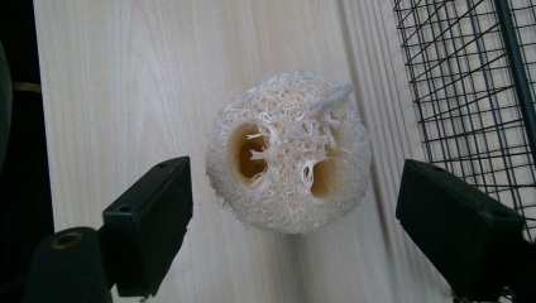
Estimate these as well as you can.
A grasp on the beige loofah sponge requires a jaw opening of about 2.5 inches.
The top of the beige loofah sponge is 3.2 inches above the table.
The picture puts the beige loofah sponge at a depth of 4.1 inches.
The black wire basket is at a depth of 7.2 inches.
